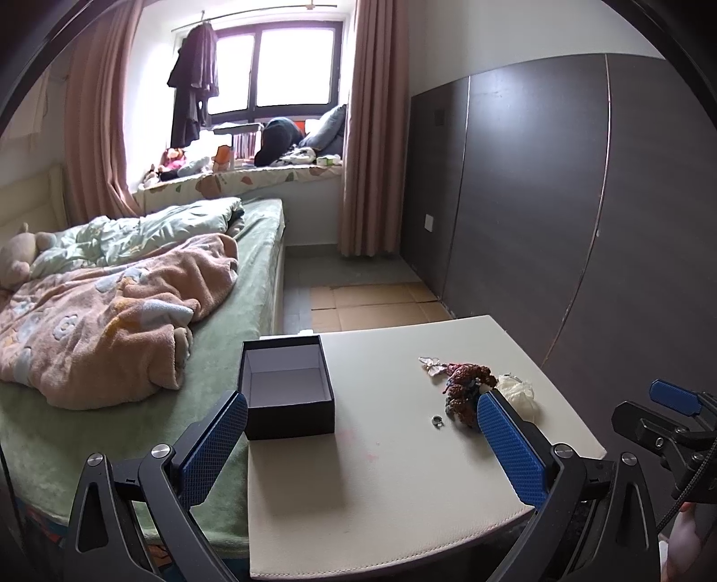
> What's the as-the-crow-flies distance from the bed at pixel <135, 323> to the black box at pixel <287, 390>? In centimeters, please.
~25.6 cm
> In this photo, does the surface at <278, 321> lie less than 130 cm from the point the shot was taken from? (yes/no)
yes
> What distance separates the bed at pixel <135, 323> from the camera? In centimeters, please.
~30.8 cm
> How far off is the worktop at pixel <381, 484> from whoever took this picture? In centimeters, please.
~24.1 cm
